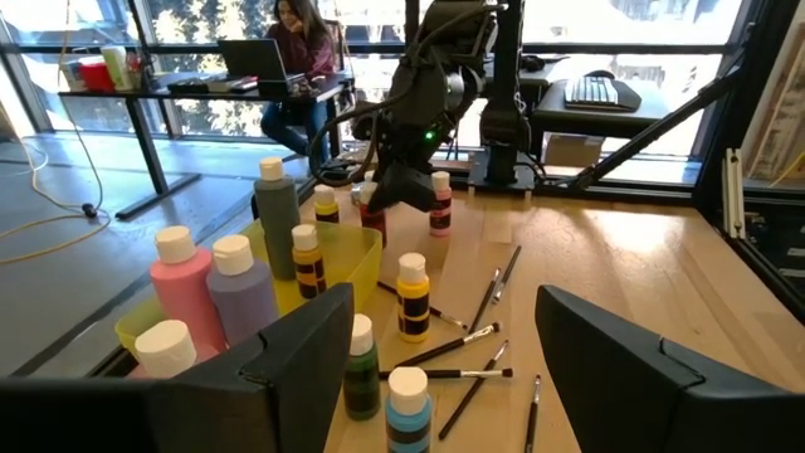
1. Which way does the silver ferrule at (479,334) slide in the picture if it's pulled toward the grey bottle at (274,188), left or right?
left
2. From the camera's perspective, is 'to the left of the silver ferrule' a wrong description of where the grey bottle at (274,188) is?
no
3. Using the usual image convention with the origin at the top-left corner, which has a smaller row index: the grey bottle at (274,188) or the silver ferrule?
the grey bottle
